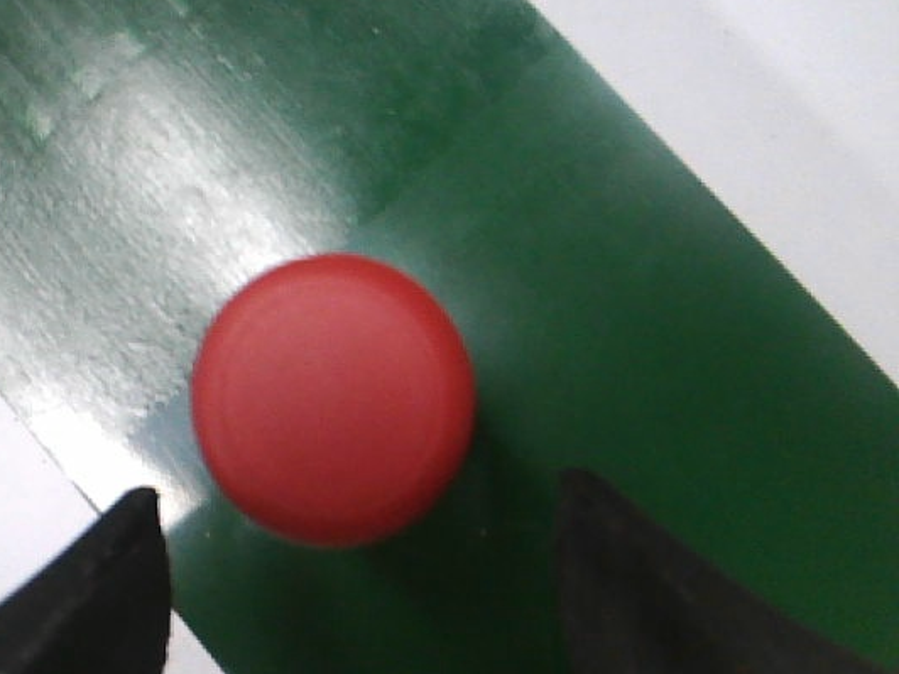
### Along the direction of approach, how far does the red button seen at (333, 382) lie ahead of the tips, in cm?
~1.1 cm

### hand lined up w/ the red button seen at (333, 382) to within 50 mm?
yes

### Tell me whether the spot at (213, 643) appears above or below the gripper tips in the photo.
below

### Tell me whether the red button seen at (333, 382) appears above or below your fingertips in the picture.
above

